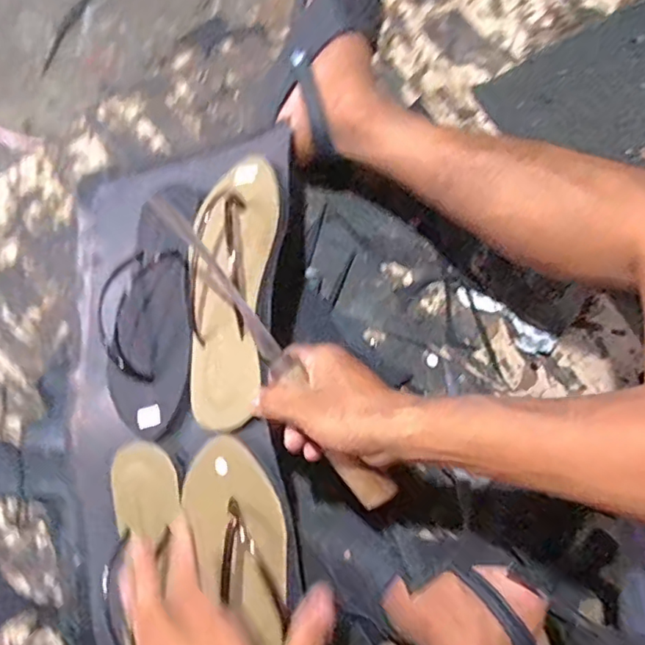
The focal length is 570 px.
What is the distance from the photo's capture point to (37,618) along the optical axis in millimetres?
549

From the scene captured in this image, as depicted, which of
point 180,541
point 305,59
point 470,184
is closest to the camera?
point 180,541

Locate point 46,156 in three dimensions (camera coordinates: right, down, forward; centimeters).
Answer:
(-31.2, -18.7, 64.2)

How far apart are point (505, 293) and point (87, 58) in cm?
55.8

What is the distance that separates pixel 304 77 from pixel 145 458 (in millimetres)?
393

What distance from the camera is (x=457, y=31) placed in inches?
25.86

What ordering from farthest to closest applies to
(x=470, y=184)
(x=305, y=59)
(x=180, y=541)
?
(x=305, y=59)
(x=470, y=184)
(x=180, y=541)

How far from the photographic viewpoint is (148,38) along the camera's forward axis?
68.2 centimetres

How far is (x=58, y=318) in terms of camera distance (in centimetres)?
61.1

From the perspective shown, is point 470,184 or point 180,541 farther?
point 470,184

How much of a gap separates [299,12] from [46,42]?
12.57 inches

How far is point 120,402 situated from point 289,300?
0.642 feet

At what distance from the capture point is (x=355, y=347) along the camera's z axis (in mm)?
602

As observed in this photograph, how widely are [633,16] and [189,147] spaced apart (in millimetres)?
528

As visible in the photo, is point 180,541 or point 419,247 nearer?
point 180,541

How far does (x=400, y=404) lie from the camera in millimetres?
400

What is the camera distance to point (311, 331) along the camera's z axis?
59.7cm

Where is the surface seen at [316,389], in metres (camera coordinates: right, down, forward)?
(-0.005, 0.050, 0.425)

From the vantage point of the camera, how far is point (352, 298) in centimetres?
61.4

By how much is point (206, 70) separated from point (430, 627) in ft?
2.019

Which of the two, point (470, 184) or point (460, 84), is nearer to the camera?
point (470, 184)

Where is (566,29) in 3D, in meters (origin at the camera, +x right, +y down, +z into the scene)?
(0.276, -0.331, 0.644)

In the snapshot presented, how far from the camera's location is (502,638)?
0.449m
